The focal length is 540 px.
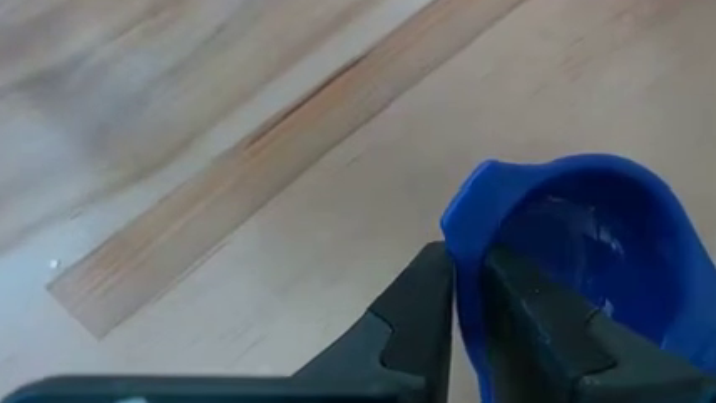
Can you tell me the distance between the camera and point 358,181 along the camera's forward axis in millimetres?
120

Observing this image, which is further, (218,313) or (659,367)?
(218,313)

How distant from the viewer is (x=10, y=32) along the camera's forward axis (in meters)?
0.11

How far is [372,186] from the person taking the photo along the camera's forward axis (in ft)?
0.40

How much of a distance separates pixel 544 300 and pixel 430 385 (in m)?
0.03

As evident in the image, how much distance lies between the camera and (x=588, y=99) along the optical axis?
0.386 ft

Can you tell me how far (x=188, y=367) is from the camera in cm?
12.9

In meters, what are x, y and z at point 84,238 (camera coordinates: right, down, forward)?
(-0.056, 0.007, 0.120)

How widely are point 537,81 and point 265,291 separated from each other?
7.7 cm

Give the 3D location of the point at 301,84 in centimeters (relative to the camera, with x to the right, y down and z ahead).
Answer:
(-1.1, -2.4, 11.4)

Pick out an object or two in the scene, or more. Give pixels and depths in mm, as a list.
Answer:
- small blue plastic measuring cup (603, 270): 117 mm

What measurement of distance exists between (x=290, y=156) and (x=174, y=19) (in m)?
0.04

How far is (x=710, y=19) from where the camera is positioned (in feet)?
0.38

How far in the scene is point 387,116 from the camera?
0.382ft

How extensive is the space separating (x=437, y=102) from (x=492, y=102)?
1.3 centimetres

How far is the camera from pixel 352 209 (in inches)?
4.79

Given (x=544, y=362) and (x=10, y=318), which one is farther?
(x=10, y=318)
